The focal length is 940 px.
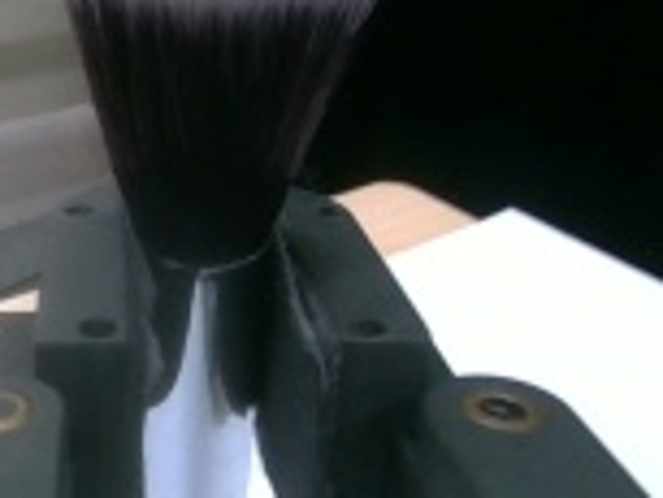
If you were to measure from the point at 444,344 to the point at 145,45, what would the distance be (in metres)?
0.487

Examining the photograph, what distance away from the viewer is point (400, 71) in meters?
1.539

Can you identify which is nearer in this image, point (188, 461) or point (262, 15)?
point (262, 15)

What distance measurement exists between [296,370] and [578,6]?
129.8 cm

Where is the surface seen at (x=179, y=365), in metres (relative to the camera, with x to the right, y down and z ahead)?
(-0.015, 0.011, 0.091)

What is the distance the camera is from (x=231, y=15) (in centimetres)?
7.0

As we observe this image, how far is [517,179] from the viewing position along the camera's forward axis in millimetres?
1417

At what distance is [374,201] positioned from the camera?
0.739m

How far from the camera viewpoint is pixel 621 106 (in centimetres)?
128.3

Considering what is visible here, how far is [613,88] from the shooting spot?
1.289 meters

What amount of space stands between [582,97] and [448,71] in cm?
22.0

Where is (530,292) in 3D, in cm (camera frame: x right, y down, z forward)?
(11.6, 2.6, 62.1)

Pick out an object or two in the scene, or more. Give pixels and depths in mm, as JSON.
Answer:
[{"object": "makeup brush", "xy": [205, 223], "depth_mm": 82}]

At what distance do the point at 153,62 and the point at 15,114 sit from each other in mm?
1740

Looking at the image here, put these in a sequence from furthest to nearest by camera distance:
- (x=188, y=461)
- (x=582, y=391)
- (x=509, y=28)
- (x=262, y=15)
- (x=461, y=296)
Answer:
(x=509, y=28)
(x=461, y=296)
(x=582, y=391)
(x=188, y=461)
(x=262, y=15)

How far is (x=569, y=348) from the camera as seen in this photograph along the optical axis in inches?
22.57

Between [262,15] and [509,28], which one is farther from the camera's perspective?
[509,28]

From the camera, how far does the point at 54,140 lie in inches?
78.74
